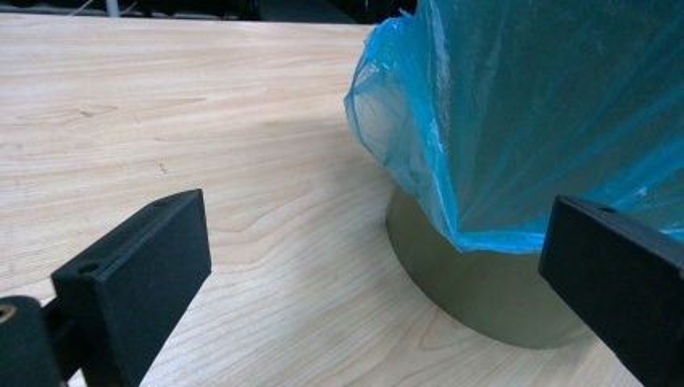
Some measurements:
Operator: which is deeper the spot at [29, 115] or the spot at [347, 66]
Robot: The spot at [347, 66]
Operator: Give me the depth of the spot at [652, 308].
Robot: 6.3 centimetres
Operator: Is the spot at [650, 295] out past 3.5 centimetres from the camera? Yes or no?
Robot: Yes
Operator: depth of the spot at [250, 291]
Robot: 19.4 centimetres
